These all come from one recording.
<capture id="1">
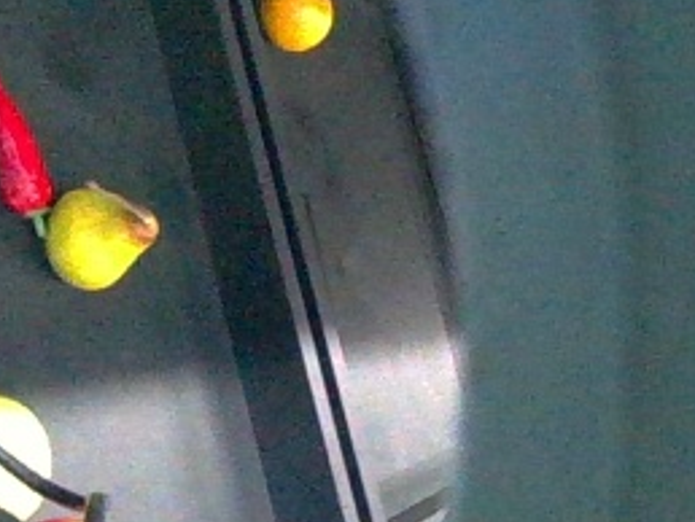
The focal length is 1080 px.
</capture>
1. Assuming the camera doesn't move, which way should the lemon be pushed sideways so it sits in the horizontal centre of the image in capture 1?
right
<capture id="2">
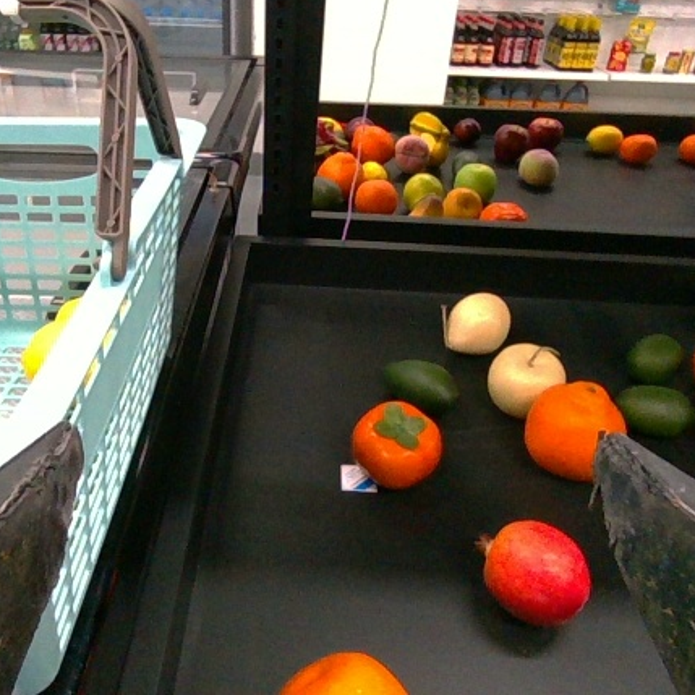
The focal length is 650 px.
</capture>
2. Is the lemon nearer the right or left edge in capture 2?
right
